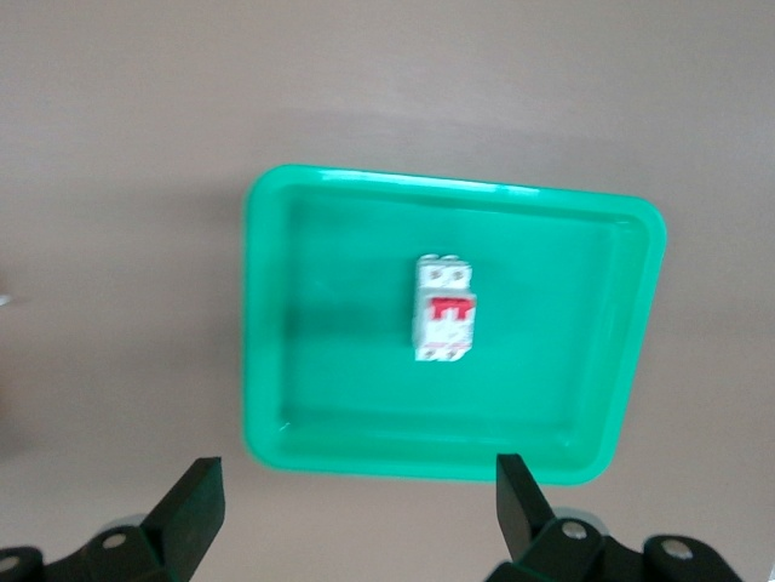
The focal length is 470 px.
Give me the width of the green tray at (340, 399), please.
12.8 inches.
